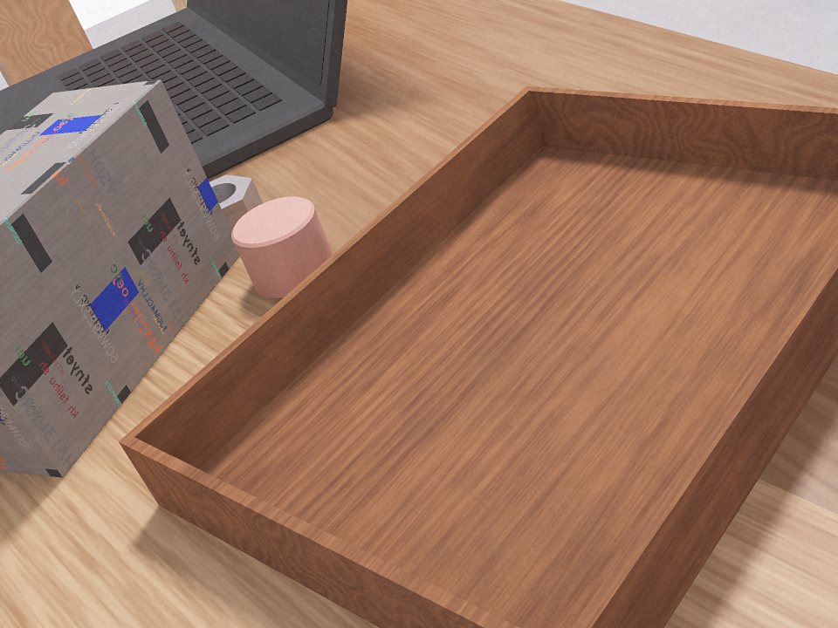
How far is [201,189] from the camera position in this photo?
1.659 feet

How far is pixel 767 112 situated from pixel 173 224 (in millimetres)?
276

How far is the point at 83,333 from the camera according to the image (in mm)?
435

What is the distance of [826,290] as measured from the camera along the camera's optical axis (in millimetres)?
334

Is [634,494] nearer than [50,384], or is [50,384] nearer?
[634,494]

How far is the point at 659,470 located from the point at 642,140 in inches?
8.09

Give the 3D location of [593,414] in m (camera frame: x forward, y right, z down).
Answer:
(0.362, 0.062, 0.036)

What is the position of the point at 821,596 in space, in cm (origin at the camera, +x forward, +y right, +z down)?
(28.4, 11.3, 7.9)

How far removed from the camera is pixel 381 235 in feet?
1.483

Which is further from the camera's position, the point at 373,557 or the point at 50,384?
the point at 50,384

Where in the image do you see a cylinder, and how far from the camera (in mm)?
(281, 244), 471 mm

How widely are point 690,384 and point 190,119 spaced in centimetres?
43.3

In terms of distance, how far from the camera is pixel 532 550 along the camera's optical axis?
0.322 m

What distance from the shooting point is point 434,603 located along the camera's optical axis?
0.907 feet

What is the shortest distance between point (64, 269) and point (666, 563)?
275 millimetres

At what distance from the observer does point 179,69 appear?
30.14 inches

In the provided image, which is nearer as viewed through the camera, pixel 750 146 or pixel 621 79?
pixel 750 146

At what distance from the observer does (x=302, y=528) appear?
313 mm
